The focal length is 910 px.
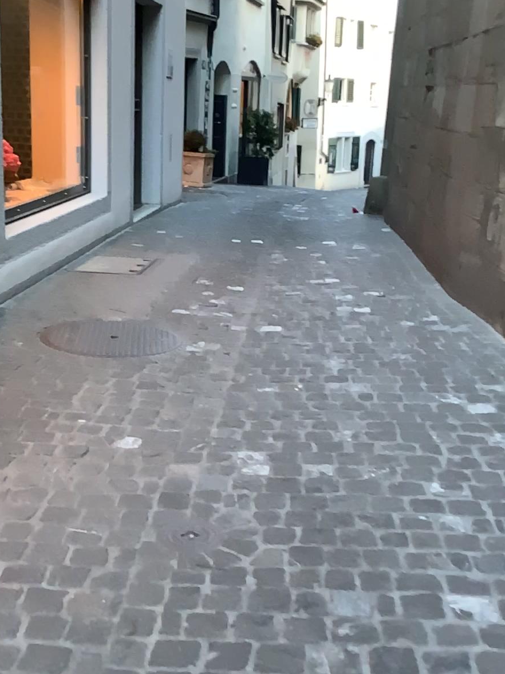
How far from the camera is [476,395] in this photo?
12.3 ft

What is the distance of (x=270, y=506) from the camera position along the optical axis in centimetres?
275

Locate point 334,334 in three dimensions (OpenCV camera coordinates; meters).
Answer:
(0.41, -0.01, 4.64)

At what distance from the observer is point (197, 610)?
220 centimetres

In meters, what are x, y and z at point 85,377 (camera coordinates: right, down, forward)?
(-0.71, 0.18, 3.89)

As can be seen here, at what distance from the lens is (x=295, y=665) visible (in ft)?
6.58

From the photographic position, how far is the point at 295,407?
3596 millimetres

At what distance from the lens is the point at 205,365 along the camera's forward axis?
4.13 metres

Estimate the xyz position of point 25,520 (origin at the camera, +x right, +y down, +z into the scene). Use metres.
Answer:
(-0.65, 0.52, 2.62)

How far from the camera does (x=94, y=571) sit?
2.36 m

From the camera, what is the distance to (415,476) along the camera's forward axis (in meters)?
2.96

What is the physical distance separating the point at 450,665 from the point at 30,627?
3.09ft

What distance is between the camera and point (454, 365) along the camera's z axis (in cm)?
414
